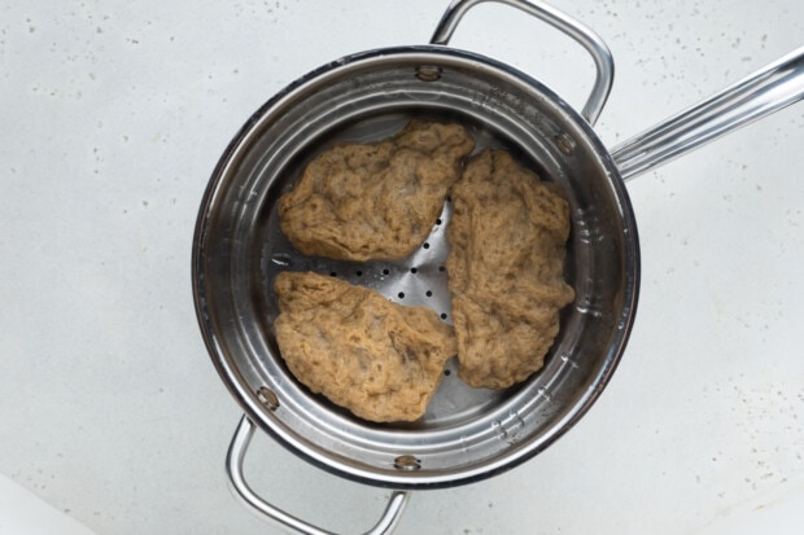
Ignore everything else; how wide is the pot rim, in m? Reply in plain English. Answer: Around 0.210 m across.
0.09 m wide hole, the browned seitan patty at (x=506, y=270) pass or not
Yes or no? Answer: yes
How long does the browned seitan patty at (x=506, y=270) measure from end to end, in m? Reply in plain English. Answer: close to 0.121 m
